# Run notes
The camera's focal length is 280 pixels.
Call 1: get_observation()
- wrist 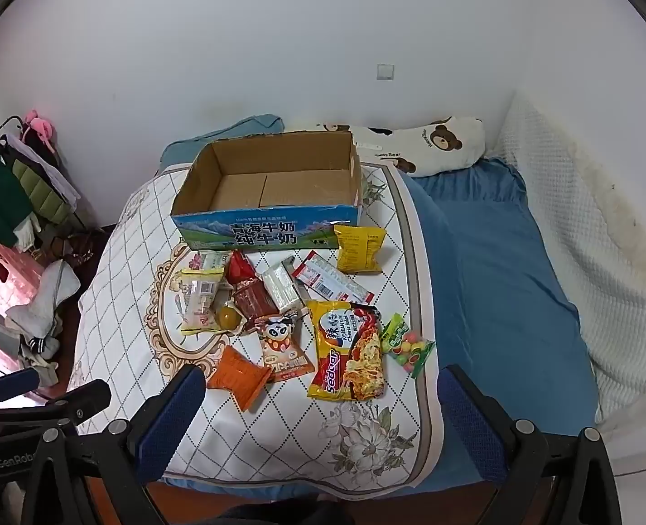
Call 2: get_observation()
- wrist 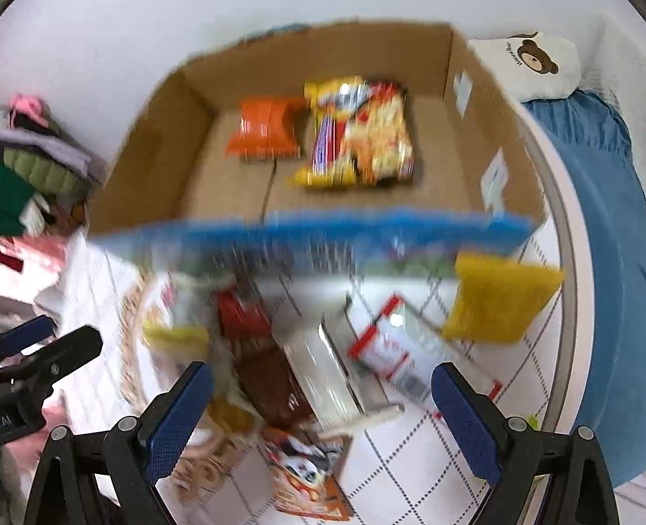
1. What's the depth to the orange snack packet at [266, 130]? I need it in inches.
10.6 in.
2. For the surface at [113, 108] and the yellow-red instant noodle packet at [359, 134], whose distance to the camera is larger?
The surface at [113, 108].
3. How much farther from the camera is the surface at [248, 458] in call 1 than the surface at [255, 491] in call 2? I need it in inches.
6.1 in.
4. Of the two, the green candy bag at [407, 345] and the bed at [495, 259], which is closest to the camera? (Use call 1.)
The green candy bag.
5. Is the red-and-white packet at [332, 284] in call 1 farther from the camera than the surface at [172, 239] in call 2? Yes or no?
Yes.
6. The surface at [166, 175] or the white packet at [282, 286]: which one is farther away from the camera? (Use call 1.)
The surface at [166, 175].
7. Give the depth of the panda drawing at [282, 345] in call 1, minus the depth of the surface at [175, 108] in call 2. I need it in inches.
6.3 in.
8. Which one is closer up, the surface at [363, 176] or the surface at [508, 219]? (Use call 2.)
The surface at [508, 219].
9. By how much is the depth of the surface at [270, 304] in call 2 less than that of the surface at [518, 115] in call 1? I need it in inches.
30.9 in.
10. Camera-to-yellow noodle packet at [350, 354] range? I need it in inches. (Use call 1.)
16.6 in.
